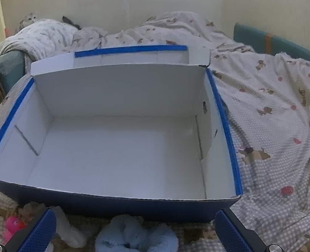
Operator: For the point at x=40, y=16 and the rumpled duvet @ x=292, y=114, how much farther from the camera is the first in centimetres?
Robot: 81 cm.
Operator: How much farther into the scene does the point at x=74, y=181 lie than the duck @ x=12, y=227 in centimetres?
Robot: 12 cm.
Operator: Camera-wise, the point at x=166, y=114 or the point at x=34, y=24, which is closer?
Robot: The point at x=166, y=114.
Operator: distance from camera to the point at x=174, y=61 in centimetres?
Robot: 53 cm.
Operator: how far away is the point at x=136, y=197 from the camera in this shot
Use centimetres.
Robot: 28 cm.
Operator: What's the camera depth reading for the point at x=31, y=121 in centimetres?
Robot: 31 cm.
Operator: Give an estimate of the distance between the point at x=174, y=61 and the duck @ x=12, y=227. Use centimetres.
Robot: 54 cm.
